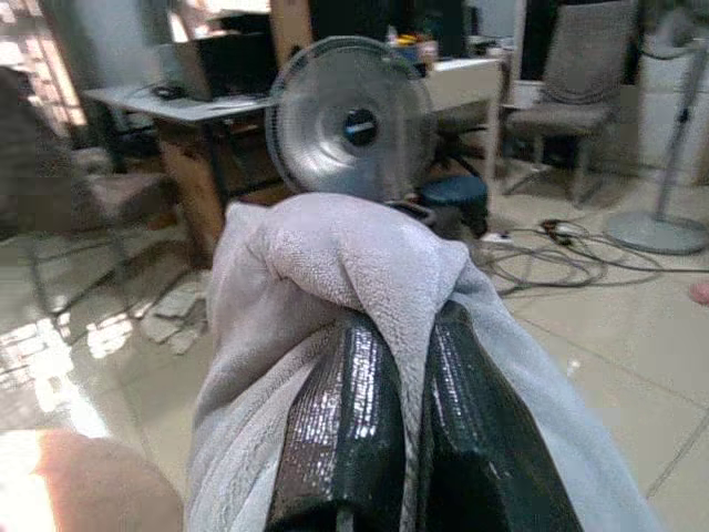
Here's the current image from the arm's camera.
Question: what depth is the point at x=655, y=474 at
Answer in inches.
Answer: 35.6in

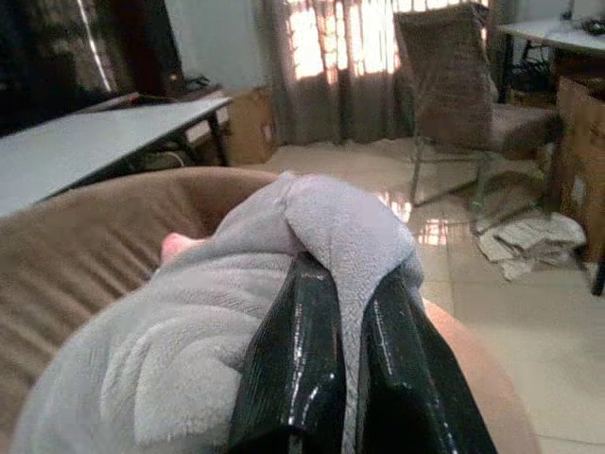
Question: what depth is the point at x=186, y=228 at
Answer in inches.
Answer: 26.0in

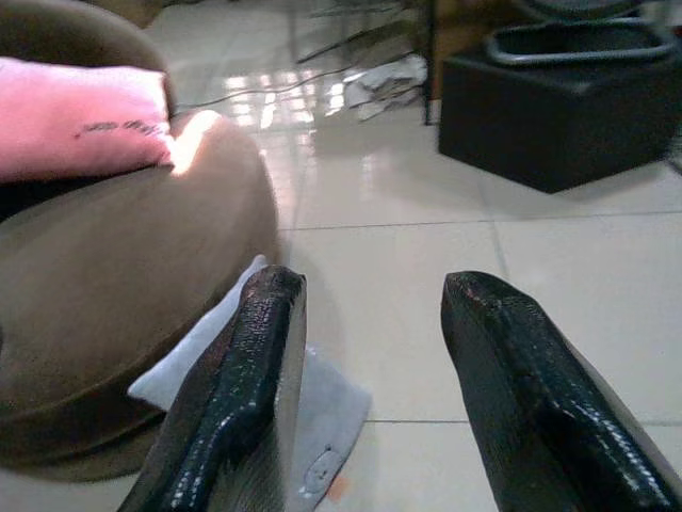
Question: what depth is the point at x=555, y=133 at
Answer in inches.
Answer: 39.9in

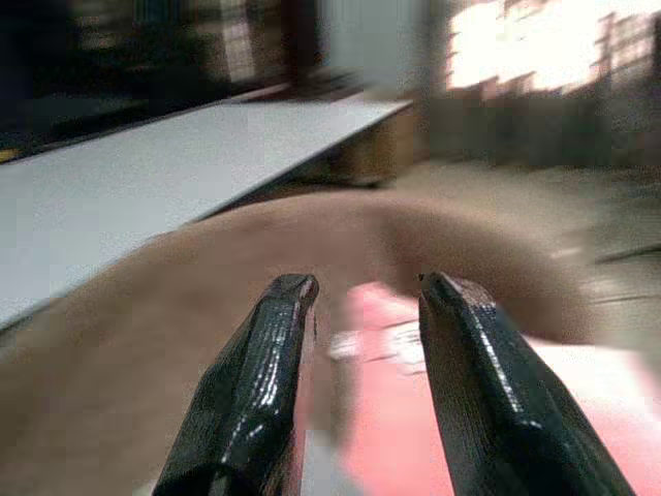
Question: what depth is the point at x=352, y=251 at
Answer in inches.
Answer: 20.6in

